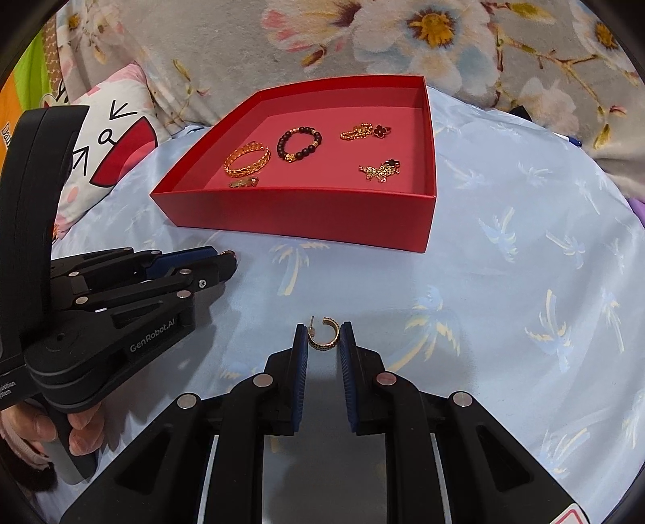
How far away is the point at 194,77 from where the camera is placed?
0.35 m

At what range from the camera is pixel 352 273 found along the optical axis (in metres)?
0.15

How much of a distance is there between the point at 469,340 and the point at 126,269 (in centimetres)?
20.9

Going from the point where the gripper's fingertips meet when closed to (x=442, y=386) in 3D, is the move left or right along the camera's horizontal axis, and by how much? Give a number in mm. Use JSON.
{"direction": "right", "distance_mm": 57}

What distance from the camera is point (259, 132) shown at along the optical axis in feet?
1.00

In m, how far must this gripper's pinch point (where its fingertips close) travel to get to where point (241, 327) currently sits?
0.05

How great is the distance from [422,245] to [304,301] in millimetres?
81

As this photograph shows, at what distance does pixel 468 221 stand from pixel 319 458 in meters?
0.18

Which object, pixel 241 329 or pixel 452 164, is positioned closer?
pixel 241 329

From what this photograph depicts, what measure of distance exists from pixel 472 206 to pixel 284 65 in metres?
0.39

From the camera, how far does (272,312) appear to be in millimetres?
145

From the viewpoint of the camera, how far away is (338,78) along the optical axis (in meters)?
0.26

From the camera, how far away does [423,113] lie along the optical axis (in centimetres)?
23.1

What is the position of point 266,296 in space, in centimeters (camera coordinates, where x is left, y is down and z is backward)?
(3.6, 1.6, -15.3)

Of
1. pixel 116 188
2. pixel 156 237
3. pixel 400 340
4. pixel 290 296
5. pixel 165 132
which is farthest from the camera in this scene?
pixel 165 132

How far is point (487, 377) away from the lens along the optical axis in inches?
3.90

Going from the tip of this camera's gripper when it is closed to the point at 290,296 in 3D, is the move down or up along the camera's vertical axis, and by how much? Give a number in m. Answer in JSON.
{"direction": "up", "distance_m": 0.021}

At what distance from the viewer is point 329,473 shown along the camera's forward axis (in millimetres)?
85

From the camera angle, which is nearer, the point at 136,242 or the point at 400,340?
the point at 400,340

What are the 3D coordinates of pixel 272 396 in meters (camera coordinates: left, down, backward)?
(0.017, 0.041, -0.072)

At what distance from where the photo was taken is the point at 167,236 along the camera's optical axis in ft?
0.71

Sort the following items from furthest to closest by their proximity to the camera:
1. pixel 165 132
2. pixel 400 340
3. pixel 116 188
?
pixel 165 132
pixel 116 188
pixel 400 340

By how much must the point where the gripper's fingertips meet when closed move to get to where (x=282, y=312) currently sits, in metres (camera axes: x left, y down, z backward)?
(0.026, -0.012, -0.015)

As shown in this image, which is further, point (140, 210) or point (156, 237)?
point (140, 210)

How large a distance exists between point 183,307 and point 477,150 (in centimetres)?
29.3

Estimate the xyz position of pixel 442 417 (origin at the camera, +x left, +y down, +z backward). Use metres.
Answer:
(-0.037, 0.046, -0.062)

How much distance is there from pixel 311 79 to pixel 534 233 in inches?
16.05
